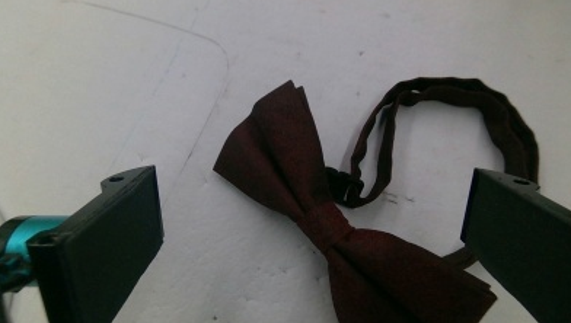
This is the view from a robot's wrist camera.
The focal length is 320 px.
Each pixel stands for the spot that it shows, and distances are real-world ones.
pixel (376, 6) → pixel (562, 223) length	0.166 metres.
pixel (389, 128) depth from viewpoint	0.159 metres.
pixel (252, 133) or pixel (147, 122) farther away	Pixel (147, 122).
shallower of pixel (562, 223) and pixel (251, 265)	Pixel (562, 223).
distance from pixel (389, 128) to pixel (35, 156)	0.188 metres.
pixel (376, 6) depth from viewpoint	0.192 metres.
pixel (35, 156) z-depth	0.167 metres.
